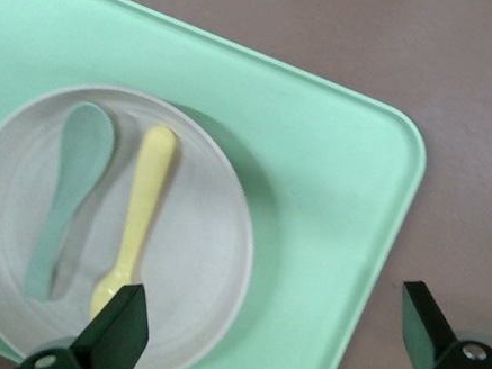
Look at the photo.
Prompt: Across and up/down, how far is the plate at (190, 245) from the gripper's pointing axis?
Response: 6.6 centimetres to the left; 3.1 centimetres down

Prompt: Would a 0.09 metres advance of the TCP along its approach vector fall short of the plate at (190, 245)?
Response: yes

